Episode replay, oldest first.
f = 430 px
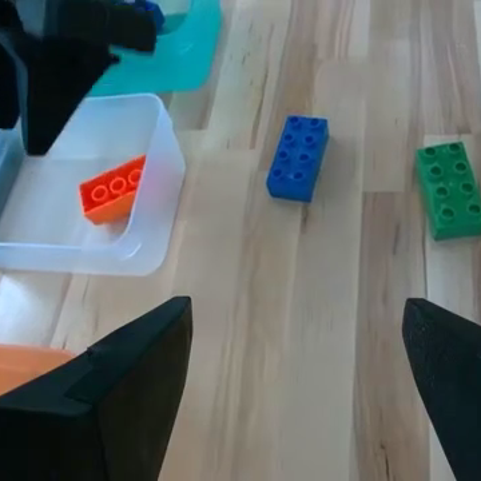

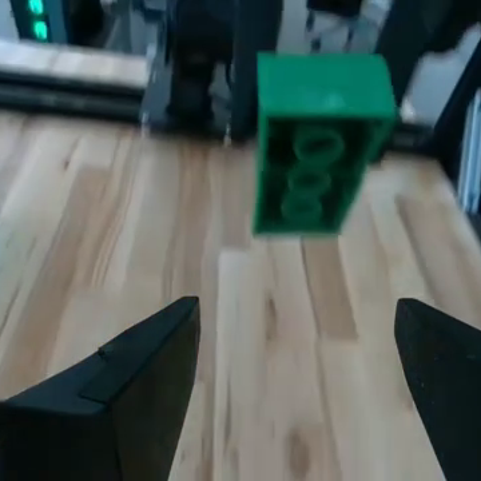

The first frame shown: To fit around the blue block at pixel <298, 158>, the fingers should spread 3.4 centimetres.
